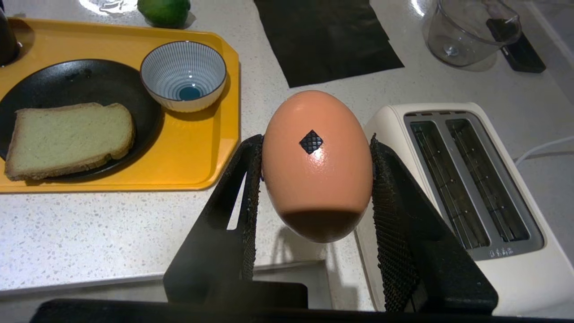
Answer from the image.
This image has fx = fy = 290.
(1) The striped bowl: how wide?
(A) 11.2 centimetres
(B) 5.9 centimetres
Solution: (A) 11.2 centimetres
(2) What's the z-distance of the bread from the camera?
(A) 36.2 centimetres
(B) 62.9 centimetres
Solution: (A) 36.2 centimetres
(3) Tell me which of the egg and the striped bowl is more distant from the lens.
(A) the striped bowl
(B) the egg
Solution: (A) the striped bowl
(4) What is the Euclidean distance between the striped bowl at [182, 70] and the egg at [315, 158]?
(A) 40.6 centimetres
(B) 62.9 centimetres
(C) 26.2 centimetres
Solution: (A) 40.6 centimetres
